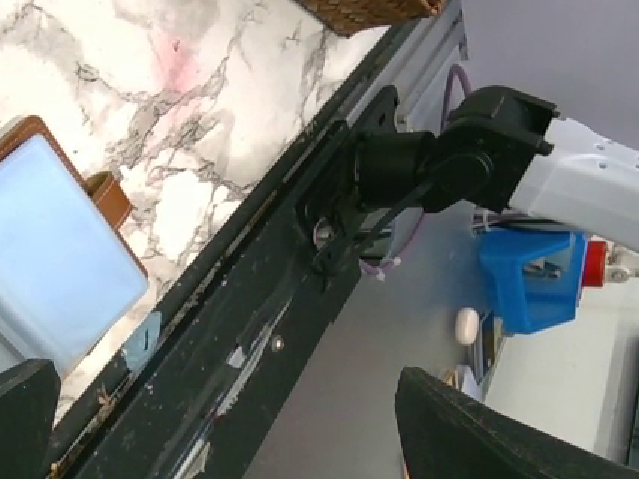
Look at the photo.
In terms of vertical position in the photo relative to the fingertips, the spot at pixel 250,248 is further up.
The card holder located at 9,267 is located 142 millimetres from the end effector's fingertips.
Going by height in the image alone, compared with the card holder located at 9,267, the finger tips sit lower.
